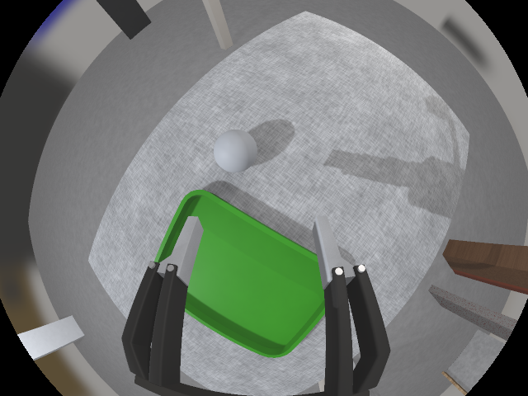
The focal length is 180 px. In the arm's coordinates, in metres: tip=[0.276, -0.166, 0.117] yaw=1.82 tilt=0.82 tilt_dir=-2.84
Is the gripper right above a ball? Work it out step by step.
Ball: pixel (235, 151)
Going straight down, the gripper lands at: (266, 220)
Error right in the image: about -0.030 m
Error up in the image: about 0.079 m
Image right, in the arm's axes = (cos(yaw), sin(yaw)) = (cos(1.82), sin(1.82)) = (-0.247, 0.969)
Image up, in the arm's axes = (-sin(yaw), cos(yaw)) = (-0.969, -0.247)
Move = error right * image right + error up * image up = -0.030 * (-0.247, 0.969) + 0.079 * (-0.969, -0.247) = (-0.069, -0.049) m
New position = tip + move = (0.276, -0.166) + (-0.069, -0.049) = (0.207, -0.215) m
Distance to move = sqrt((-0.069)^2 + (-0.049)^2) = 0.085 m
Lined up (within 0.02 m)? 0.085 >= 0.02, so no
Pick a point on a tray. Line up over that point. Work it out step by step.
Tray: pixel (247, 278)
Going straight down, the gripper lands at: (266, 220)
Error right in the image: about -0.027 m
Error up in the image: about -0.082 m
Image right, in the arm's axes = (cos(yaw), sin(yaw)) = (cos(1.82), sin(1.82)) = (-0.247, 0.969)
Image up, in the arm's axes = (-sin(yaw), cos(yaw)) = (-0.969, -0.247)
Move = error right * image right + error up * image up = -0.027 * (-0.247, 0.969) + (-0.082) * (-0.969, -0.247) = (0.086, -0.006) m
New position = tip + move = (0.276, -0.166) + (0.086, -0.006) = (0.362, -0.172) m
Distance to move = sqrt(0.086^2 + (-0.006)^2) = 0.086 m
Already lined up (within 0.02 m)? 0.086 >= 0.02, so no
